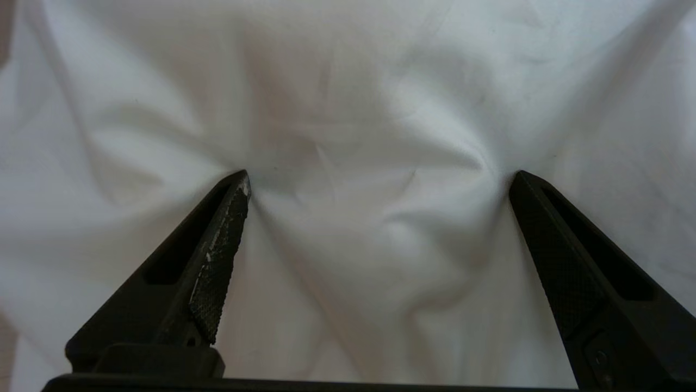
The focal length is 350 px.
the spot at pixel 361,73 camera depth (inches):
5.2
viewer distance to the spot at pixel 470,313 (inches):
5.5
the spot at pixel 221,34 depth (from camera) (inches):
5.0
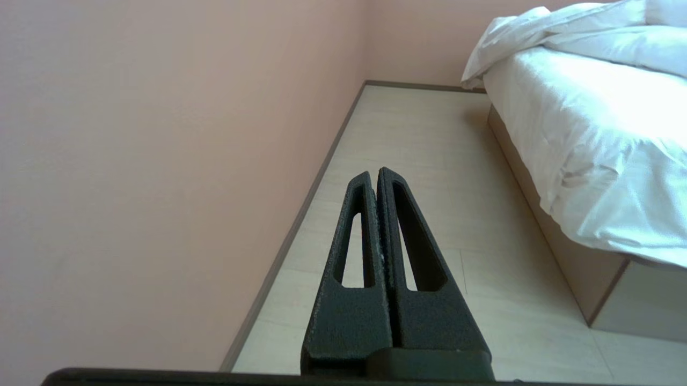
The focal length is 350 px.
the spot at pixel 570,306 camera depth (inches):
38.1
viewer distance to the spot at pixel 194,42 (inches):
20.8
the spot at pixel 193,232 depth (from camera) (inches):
23.2
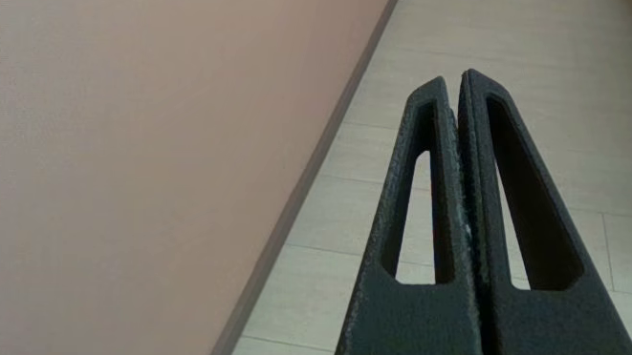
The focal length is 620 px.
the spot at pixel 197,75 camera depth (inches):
28.5
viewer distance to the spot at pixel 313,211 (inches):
46.1
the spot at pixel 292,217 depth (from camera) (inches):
44.6
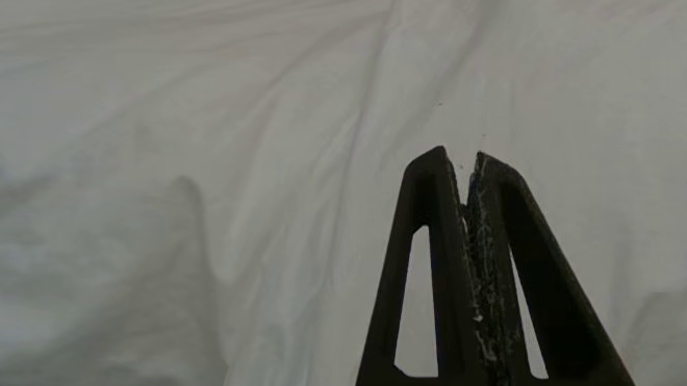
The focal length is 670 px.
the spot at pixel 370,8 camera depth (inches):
22.2
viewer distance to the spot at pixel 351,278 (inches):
13.7
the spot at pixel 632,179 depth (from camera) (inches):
12.7
